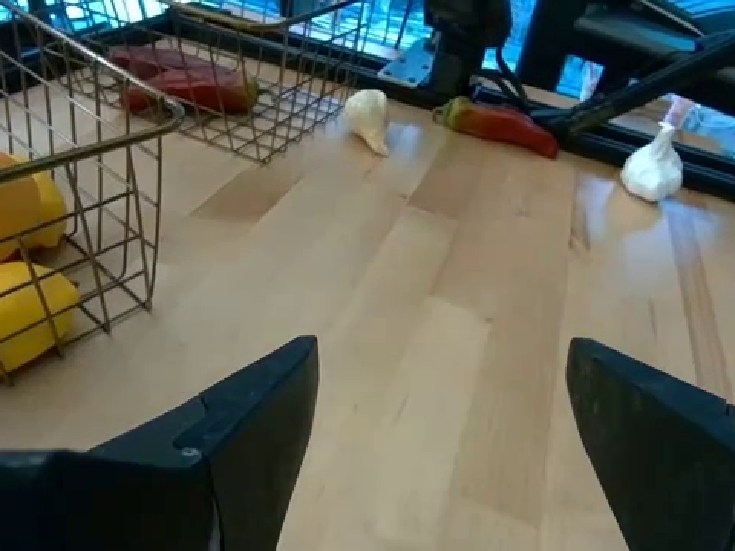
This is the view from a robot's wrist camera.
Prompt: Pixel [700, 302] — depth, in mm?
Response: 392 millimeters

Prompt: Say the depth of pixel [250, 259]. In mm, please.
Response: 358 millimeters

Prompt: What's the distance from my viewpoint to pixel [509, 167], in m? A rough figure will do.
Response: 0.51 meters

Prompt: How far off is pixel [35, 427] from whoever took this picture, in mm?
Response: 248 millimeters

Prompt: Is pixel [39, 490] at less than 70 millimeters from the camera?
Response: Yes

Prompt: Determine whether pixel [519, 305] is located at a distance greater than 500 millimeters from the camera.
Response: No

